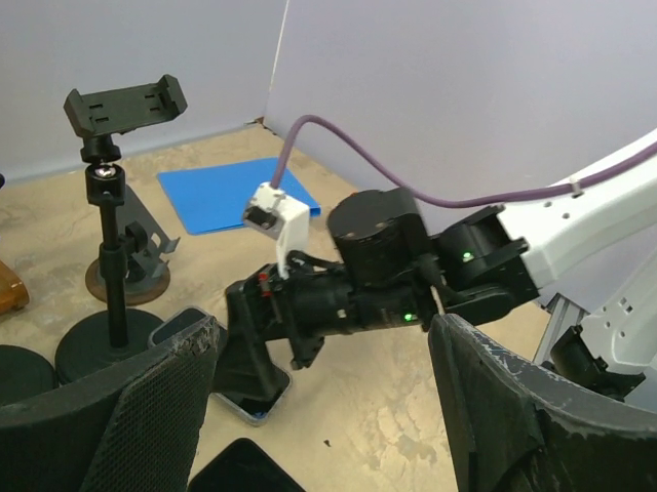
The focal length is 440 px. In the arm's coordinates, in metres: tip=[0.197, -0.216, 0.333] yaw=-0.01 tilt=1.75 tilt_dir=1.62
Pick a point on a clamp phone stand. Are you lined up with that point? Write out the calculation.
Clamp phone stand: at (106, 338)
Going straight down, the gripper lands: below the picture
Gap right in the picture ≈ -0.168 m
Gap up in the picture ≈ 0.202 m
Picture right, in the arm's axes = (cos(yaw), sin(yaw)) = (cos(-0.01), sin(-0.01)) = (1.000, -0.010)
Picture up, in the arm's axes = (-sin(yaw), cos(yaw)) = (0.010, 1.000)
Move = gap right * picture right + gap up * picture up = -0.168 * (1.000, -0.010) + 0.202 * (0.010, 1.000) = (-0.166, 0.204) m
Target = tip + move = (0.197, -0.216) + (-0.166, 0.204) = (0.031, -0.012) m
Length of the move = sqrt((-0.166)^2 + 0.204^2) = 0.263 m
Lined up (within 0.02 m)? 0.263 >= 0.02, so no
